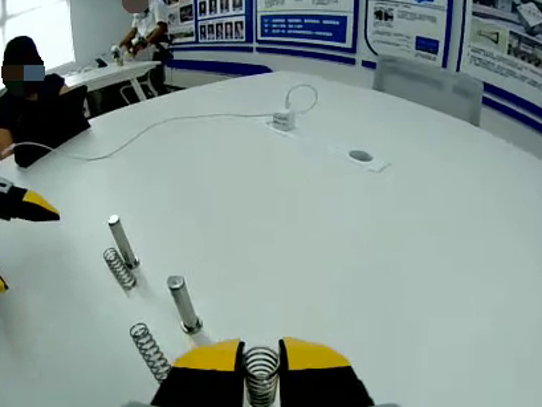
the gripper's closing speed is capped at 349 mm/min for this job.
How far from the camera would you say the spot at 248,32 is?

263 cm, roughly.

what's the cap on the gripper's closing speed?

it's capped at 349 mm/min.

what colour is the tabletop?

the tabletop is white.

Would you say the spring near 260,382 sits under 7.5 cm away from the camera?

No

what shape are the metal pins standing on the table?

they're cylindrical, like short rods with a wider base.

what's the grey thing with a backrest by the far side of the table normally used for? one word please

sitting

